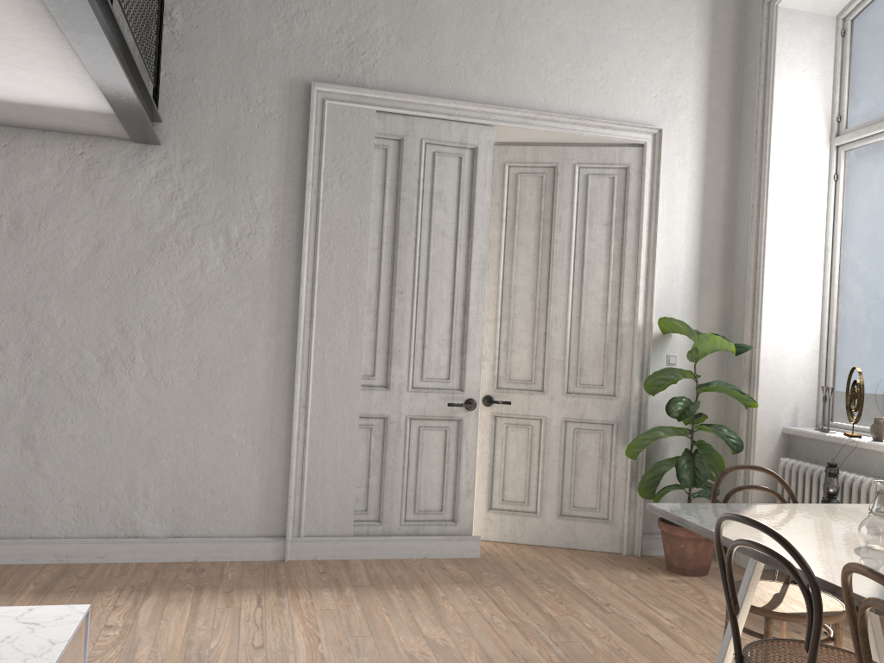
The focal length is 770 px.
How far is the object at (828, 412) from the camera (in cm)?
484.0
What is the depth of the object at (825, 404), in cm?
496.7
